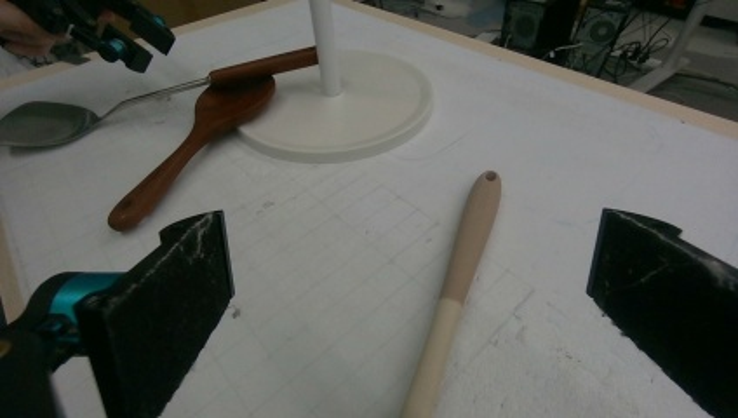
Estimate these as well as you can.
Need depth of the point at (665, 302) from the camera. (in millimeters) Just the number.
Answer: 69
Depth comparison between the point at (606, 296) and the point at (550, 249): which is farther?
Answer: point at (550, 249)
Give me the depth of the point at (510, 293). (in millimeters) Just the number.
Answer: 233
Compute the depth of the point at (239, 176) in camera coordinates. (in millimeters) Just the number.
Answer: 323
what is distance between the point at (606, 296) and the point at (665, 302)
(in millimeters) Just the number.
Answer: 14
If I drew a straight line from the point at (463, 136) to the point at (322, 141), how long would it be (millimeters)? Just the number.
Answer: 129
